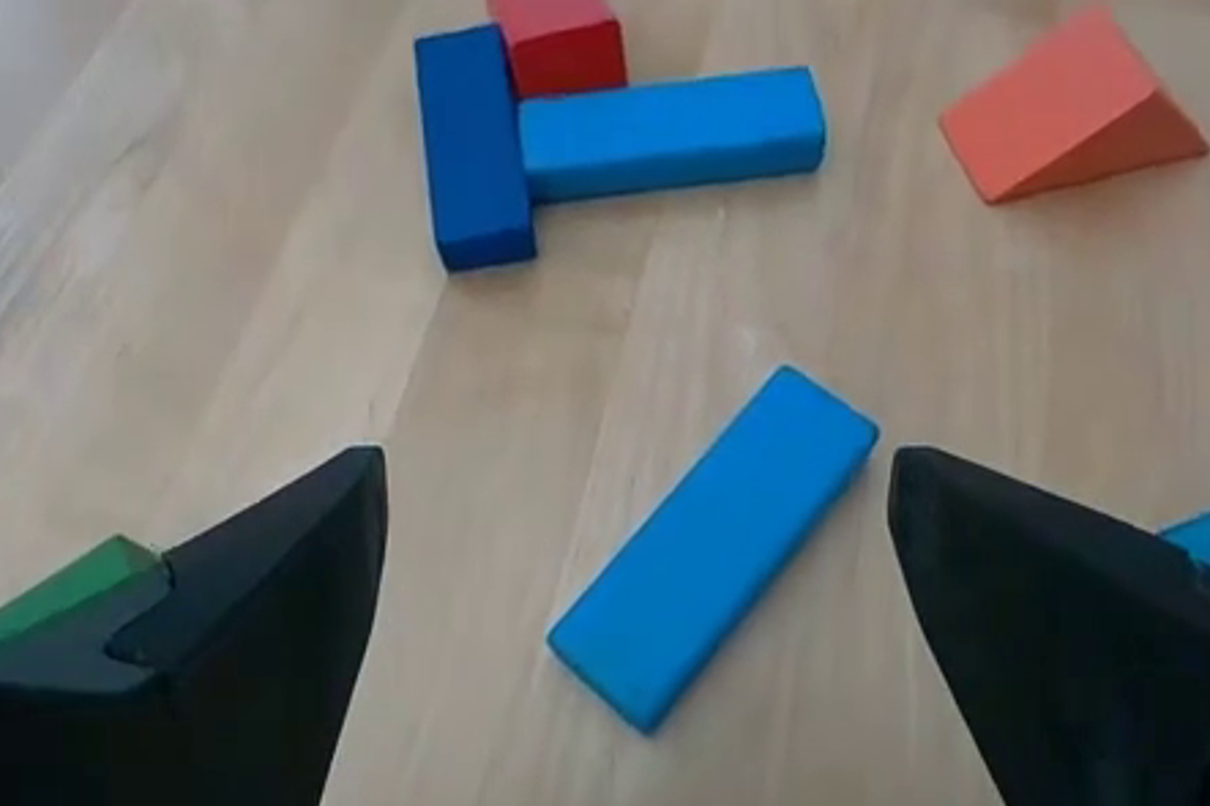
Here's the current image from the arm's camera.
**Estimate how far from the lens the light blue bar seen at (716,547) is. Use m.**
0.171 metres

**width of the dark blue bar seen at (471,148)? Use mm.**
25 millimetres

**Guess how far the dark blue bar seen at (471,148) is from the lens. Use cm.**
22.6 centimetres

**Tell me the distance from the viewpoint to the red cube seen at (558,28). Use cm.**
22.8 centimetres

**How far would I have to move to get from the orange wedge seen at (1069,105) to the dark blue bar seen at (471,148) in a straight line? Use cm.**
14.4 centimetres

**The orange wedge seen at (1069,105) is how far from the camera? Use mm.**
207 millimetres

